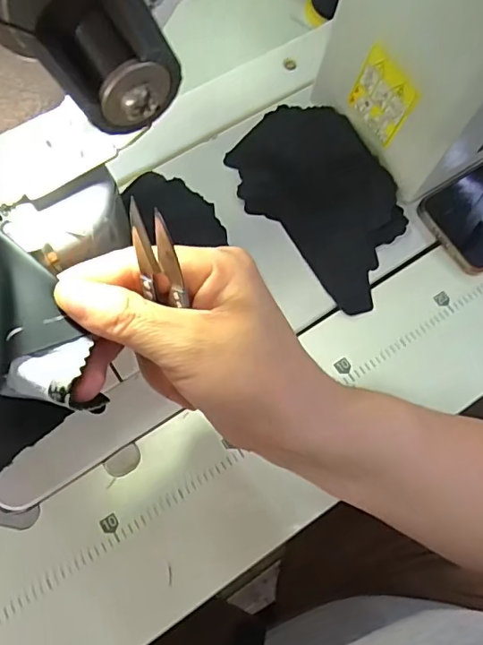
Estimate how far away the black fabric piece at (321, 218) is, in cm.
41.4
